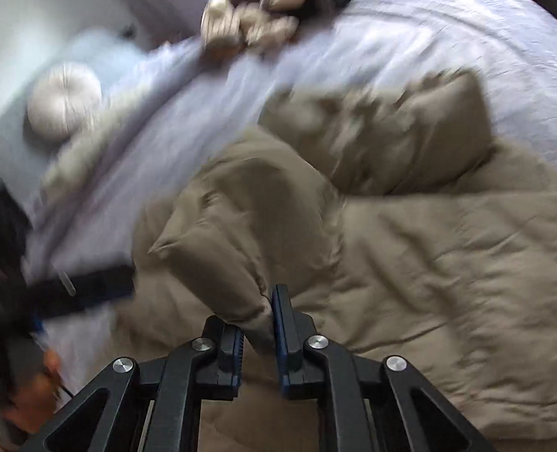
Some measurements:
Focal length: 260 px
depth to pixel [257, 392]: 16.2 centimeters
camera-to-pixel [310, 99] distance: 22.8 centimeters
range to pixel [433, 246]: 14.3 centimeters
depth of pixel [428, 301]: 13.1 centimeters
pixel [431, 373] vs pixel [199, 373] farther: pixel [431, 373]
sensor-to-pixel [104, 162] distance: 53.3 centimeters
